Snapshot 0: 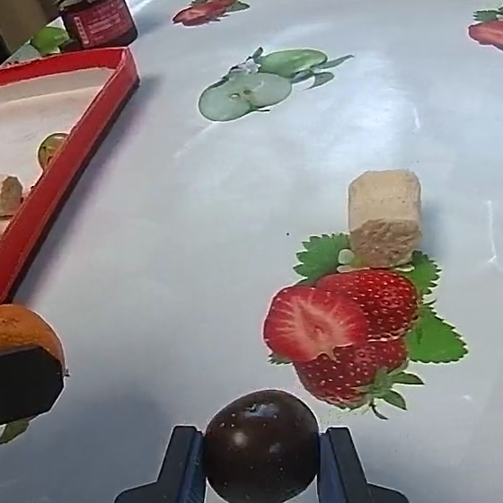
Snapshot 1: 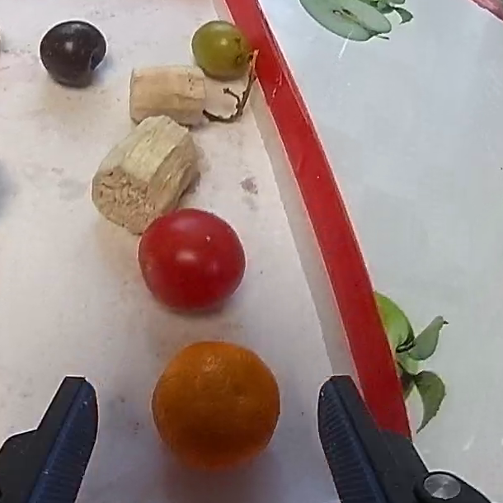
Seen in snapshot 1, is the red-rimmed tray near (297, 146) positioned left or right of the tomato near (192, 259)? right
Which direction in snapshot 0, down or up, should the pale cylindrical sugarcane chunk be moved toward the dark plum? down
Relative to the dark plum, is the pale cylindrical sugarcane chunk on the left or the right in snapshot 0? right
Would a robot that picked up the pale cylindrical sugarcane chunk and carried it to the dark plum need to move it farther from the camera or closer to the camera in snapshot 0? closer
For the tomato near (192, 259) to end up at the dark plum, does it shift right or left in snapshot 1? left
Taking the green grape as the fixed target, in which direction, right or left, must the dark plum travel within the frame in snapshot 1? right
